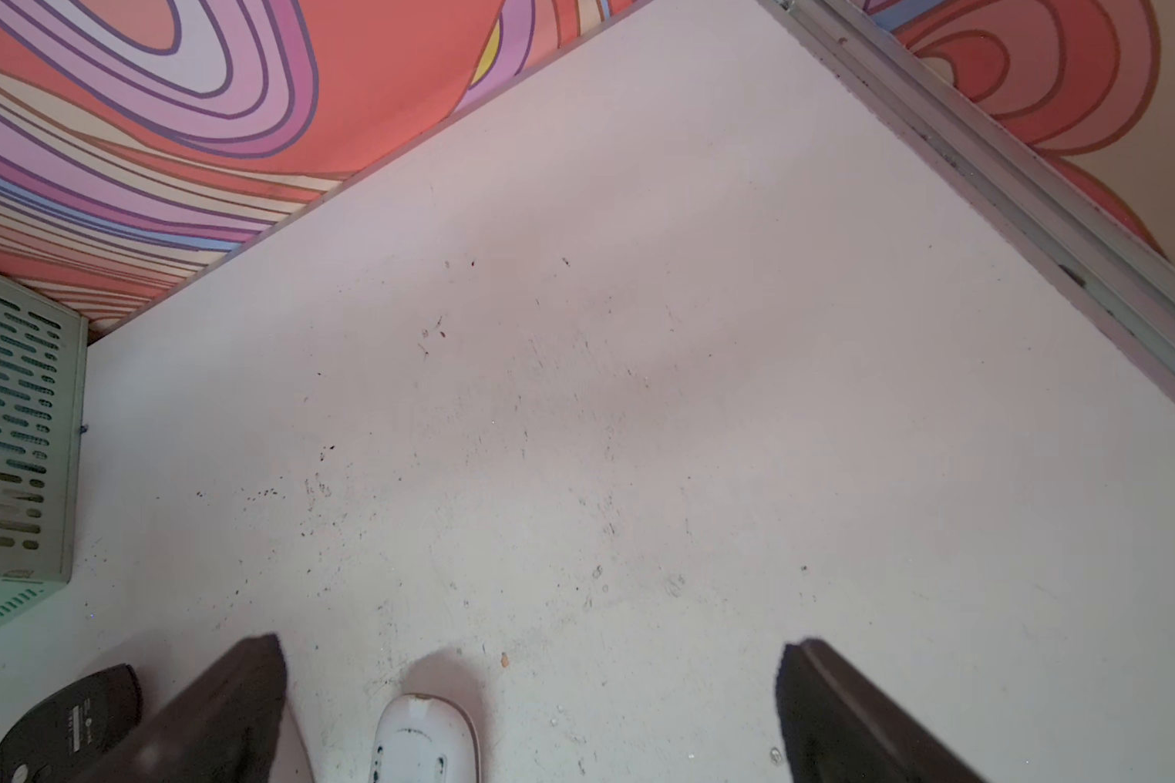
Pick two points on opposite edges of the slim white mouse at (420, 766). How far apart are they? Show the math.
Physical span ≈ 5.2 cm
Opposite edges: (372, 766), (479, 766)
Apparent span = 479 - 372 = 107 px
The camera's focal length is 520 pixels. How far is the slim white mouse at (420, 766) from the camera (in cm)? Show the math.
Depth = focal length · physical span / apparent span = 520 · 5.2 / 107 = 25.3 cm
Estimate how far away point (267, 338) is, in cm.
42.1
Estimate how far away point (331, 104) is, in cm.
44.0
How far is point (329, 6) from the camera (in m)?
0.390
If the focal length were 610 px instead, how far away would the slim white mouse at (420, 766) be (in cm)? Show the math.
Depth = focal length · physical span / apparent span = 610 · 5.2 / 107 = 29.6 cm
